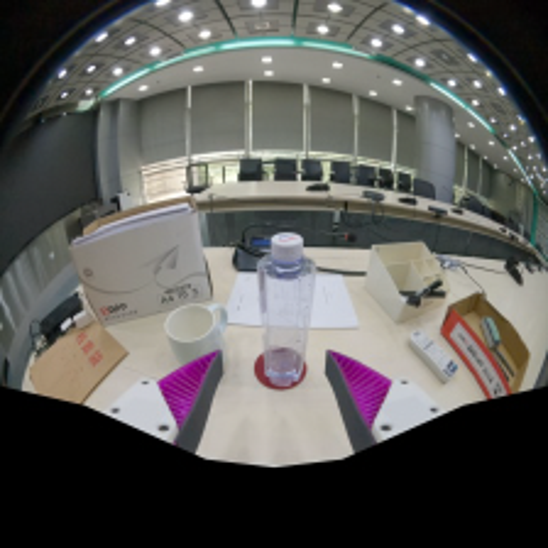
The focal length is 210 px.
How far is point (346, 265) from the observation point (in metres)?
0.65

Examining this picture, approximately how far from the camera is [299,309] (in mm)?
226

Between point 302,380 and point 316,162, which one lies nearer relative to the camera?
point 302,380

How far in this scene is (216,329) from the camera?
30.3 centimetres

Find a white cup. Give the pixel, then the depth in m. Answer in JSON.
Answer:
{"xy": [192, 326], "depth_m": 0.343}

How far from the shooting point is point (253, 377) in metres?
0.33

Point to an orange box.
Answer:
(488, 338)

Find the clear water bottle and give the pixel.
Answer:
(285, 309)

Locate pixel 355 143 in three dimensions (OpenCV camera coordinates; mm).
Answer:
(2117, -3408, 4557)

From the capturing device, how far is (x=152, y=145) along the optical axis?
3.76m

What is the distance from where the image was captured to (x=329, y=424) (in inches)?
9.80

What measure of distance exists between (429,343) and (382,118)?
21.182ft

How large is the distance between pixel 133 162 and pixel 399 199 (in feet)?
16.58

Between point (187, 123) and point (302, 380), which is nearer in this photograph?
point (302, 380)

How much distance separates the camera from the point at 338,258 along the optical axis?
690 millimetres

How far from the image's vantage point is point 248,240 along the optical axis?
2.211 ft

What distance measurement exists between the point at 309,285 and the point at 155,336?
35.9 cm

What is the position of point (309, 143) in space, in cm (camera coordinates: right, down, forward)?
(83.1, -316.0, 446.9)

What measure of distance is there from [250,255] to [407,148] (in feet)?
22.27

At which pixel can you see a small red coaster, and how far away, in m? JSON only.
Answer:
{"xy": [262, 375], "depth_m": 0.330}

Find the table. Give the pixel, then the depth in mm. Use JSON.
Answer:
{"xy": [270, 429], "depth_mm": 247}

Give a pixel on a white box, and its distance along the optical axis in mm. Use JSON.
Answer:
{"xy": [143, 255], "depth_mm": 369}

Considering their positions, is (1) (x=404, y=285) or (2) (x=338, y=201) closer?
(1) (x=404, y=285)
